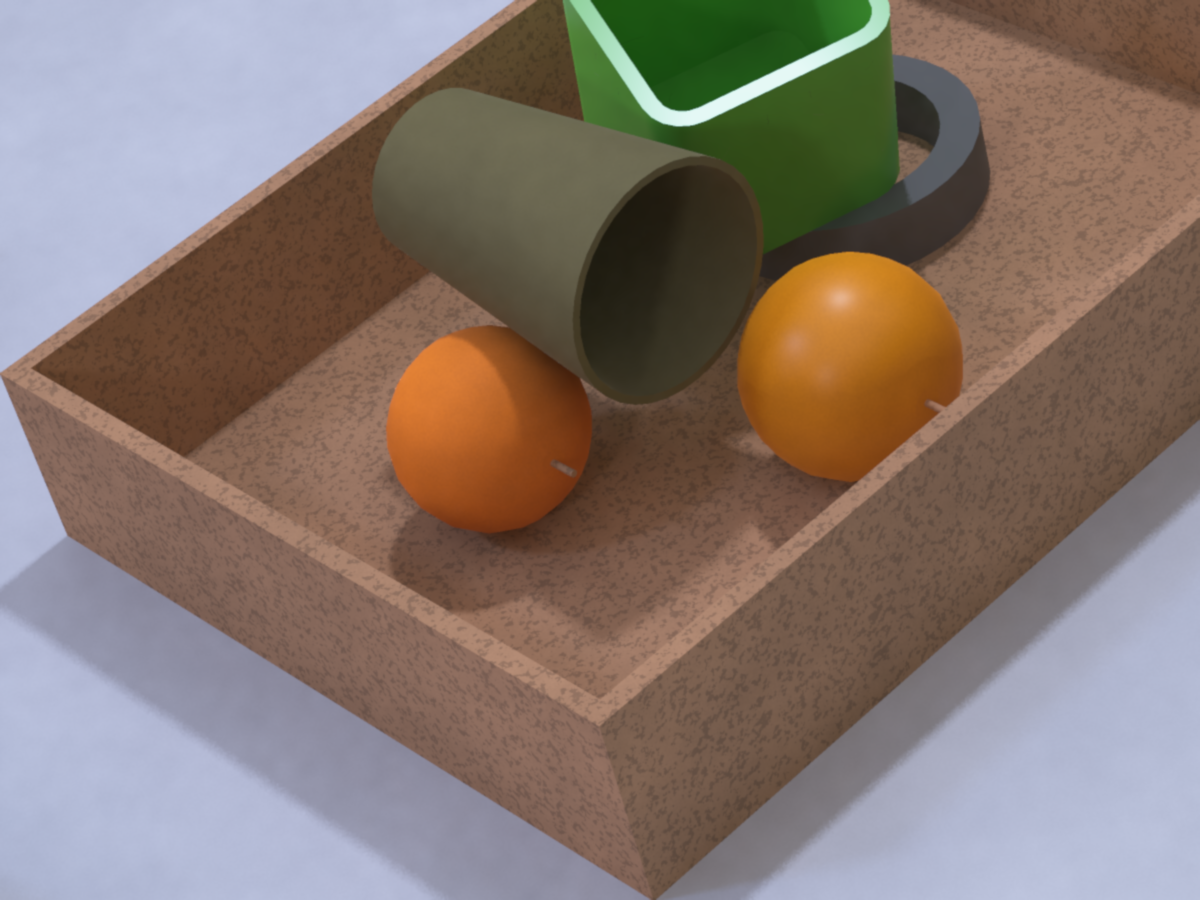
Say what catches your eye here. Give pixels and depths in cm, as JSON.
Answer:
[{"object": "cup", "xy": [545, 220], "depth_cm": 121.6}]

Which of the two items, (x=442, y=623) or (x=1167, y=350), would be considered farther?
(x=1167, y=350)

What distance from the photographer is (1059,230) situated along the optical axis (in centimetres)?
134.5

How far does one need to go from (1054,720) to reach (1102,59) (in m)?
0.34

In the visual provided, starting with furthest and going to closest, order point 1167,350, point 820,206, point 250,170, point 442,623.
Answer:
1. point 250,170
2. point 820,206
3. point 1167,350
4. point 442,623

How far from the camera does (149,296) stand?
4.331ft

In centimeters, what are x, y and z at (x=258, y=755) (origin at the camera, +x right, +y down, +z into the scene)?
(-11.0, 9.8, 123.7)

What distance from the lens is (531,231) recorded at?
1.22 meters

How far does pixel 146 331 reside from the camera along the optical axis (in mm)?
1325

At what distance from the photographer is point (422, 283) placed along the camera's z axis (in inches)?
55.30

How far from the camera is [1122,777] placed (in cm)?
114.5

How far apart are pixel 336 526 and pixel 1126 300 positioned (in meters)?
0.28

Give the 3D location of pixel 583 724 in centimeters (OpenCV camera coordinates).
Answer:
(-0.5, 7.9, 111.0)

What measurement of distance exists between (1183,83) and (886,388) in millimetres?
236

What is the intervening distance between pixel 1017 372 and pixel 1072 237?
172mm

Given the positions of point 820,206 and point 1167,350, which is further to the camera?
point 820,206

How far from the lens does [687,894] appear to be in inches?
45.21

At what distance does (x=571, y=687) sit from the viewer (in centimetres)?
111.7
